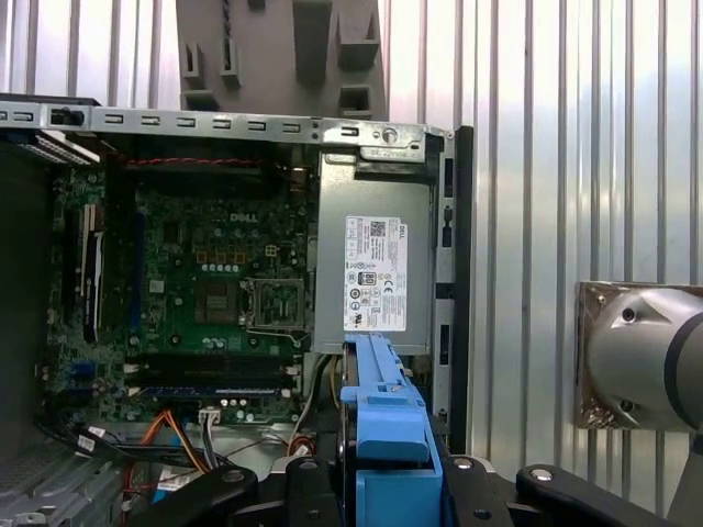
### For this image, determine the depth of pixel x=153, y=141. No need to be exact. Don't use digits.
Two hundred seventy-nine millimetres.

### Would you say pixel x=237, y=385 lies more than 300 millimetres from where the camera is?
Yes.

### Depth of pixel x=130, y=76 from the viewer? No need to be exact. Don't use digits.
Four hundred forty-two millimetres.

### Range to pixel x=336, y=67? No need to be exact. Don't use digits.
Four hundred fifty-two millimetres.

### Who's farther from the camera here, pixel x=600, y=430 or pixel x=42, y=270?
Pixel x=600, y=430.

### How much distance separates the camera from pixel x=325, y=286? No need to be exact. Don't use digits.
Two hundred ninety-three millimetres.

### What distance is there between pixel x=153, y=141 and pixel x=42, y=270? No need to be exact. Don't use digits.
Two hundred sixteen millimetres.

